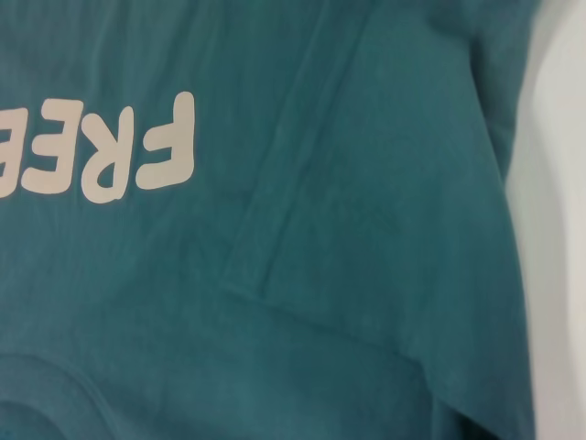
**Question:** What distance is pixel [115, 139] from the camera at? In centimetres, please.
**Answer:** 29.6 centimeters

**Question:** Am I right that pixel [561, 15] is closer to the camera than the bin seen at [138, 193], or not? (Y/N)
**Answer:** I don't see the bin anywhere in the frame.

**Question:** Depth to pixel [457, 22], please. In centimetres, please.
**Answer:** 22.4 centimeters

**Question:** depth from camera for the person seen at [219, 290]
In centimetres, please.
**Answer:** I don't see any person in this image.

